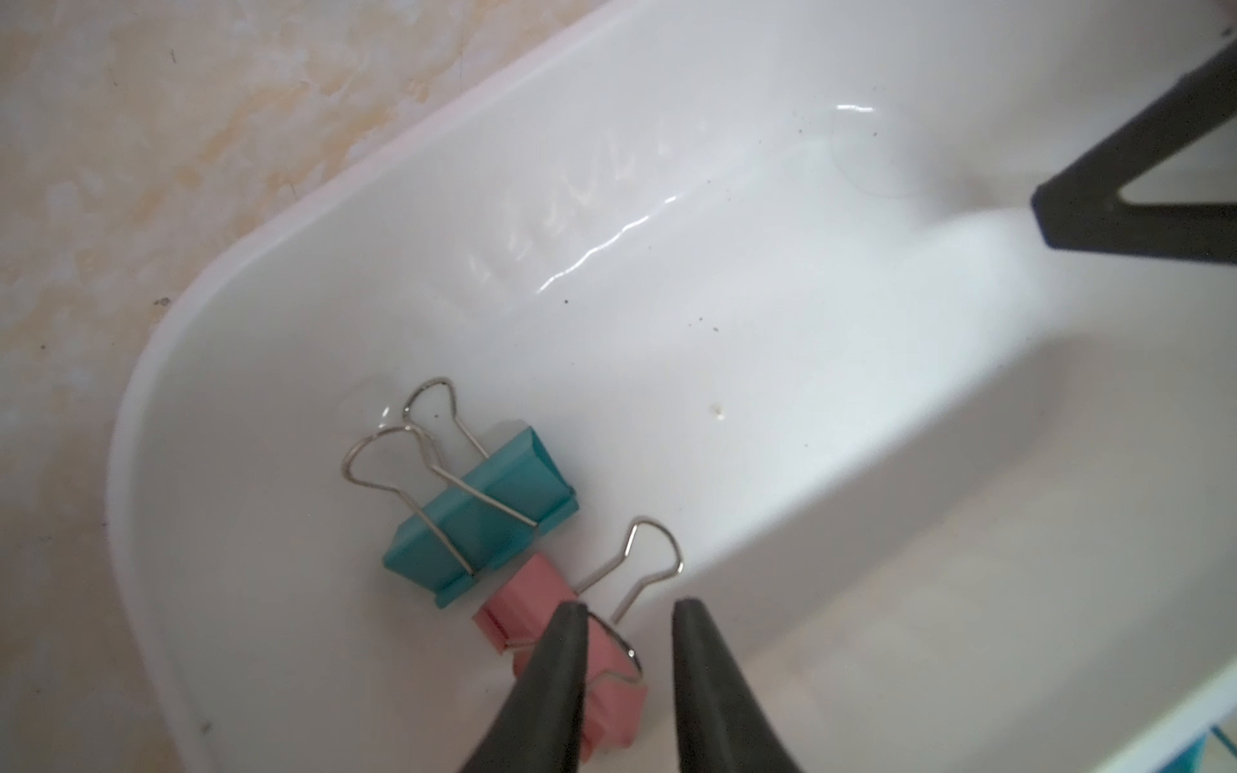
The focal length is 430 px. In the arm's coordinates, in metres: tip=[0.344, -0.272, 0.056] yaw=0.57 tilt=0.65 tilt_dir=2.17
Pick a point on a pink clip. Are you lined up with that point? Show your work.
Pink clip: at (528, 602)
Spot straight below the gripper: (628, 578)
Error right in the picture ≈ -0.029 m
Error up in the picture ≈ -0.004 m
Picture right, in the arm's axes = (cos(yaw), sin(yaw)) = (cos(0.57), sin(0.57)) = (0.842, 0.540)
Picture up, in the arm's axes = (-sin(yaw), cos(yaw)) = (-0.540, 0.842)
Move = error right * picture right + error up * picture up = -0.029 * (0.842, 0.540) + (-0.004) * (-0.540, 0.842) = (-0.022, -0.019) m
New position = tip + move = (0.344, -0.272) + (-0.022, -0.019) = (0.322, -0.291) m
Distance to move = sqrt((-0.022)^2 + (-0.019)^2) = 0.029 m
Lined up (within 0.02 m)? 0.029 >= 0.02, so no
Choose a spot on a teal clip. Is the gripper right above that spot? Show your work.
Teal clip: at (488, 515)
Spot straight below the gripper: (628, 578)
Error right in the picture ≈ -0.043 m
Error up in the picture ≈ 0.019 m
Picture right, in the arm's axes = (cos(yaw), sin(yaw)) = (cos(0.57), sin(0.57)) = (0.842, 0.540)
Picture up, in the arm's axes = (-sin(yaw), cos(yaw)) = (-0.540, 0.842)
Move = error right * picture right + error up * picture up = -0.043 * (0.842, 0.540) + 0.019 * (-0.540, 0.842) = (-0.046, -0.007) m
New position = tip + move = (0.344, -0.272) + (-0.046, -0.007) = (0.298, -0.279) m
Distance to move = sqrt((-0.046)^2 + (-0.007)^2) = 0.047 m
Lined up (within 0.02 m)? 0.047 >= 0.02, so no
